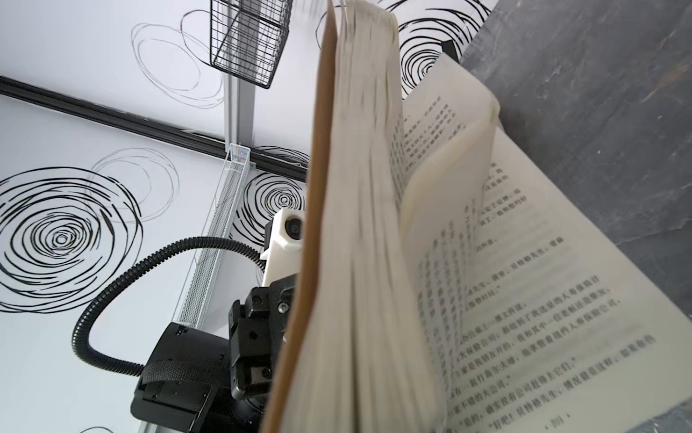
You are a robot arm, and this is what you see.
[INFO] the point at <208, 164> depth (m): 0.914
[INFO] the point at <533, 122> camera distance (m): 0.346
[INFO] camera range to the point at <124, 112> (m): 0.884
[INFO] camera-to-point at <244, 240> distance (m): 0.859
